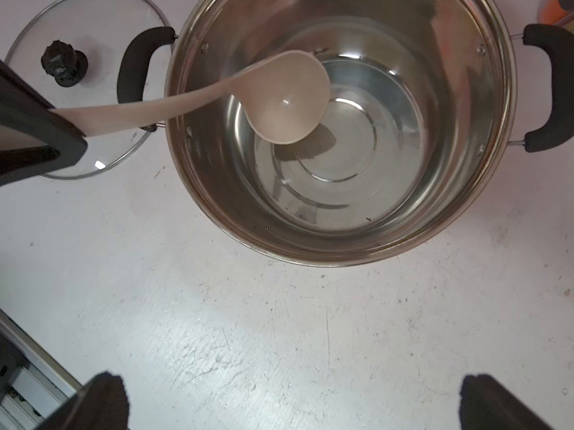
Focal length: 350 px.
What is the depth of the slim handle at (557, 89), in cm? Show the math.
Real size ≈ 7.7 cm
Endpoints: (557, 26), (558, 145)
Size in the image = sqrt((558 - 557)^2 + (145 - 26)^2) = 119 px
Distance = focal length * real size / size in the image = 350 * 7.7 / 119 = 22.6 cm
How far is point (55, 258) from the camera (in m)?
0.41
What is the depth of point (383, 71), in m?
0.38
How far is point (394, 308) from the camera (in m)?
0.34
